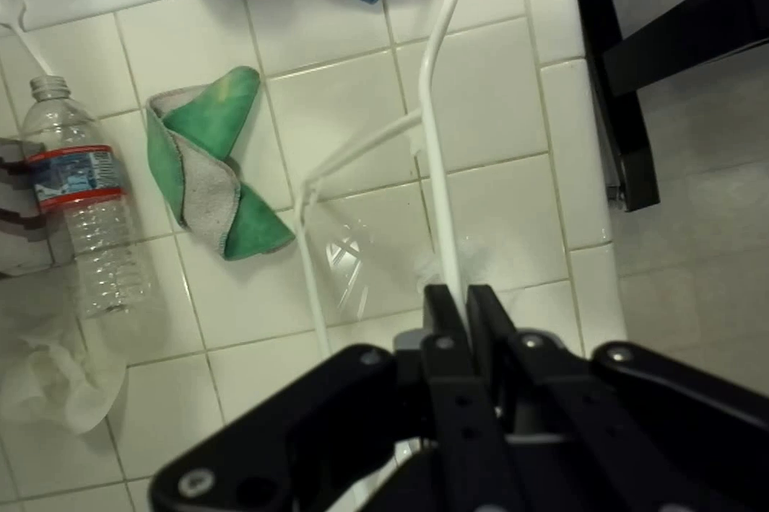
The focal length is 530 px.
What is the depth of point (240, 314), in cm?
48.2
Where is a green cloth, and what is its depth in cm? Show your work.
Location: (198, 116)
Edge pixels: (196, 87), (234, 259)
Size in pixels = sqrt((234 - 196)^2 + (259 - 87)^2) = 176 px
True size: about 15.0 cm
Distance = focal length * true size / size in pixels = 530 * 15.0 / 176 = 45.2 cm
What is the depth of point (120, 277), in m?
0.451
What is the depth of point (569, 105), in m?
0.440
